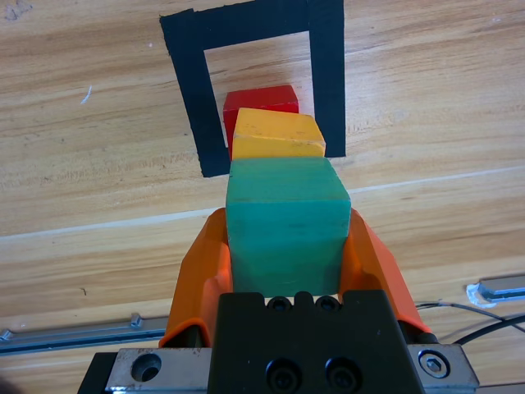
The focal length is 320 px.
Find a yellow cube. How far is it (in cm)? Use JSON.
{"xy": [278, 135], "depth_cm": 13.5}
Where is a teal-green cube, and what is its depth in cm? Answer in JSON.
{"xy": [287, 231], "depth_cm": 11.1}
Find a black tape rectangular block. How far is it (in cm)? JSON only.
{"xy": [328, 74], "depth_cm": 19.7}
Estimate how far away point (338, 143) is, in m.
0.220
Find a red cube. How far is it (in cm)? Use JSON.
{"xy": [261, 98], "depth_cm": 18.1}
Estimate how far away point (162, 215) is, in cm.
25.0
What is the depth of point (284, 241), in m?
0.113
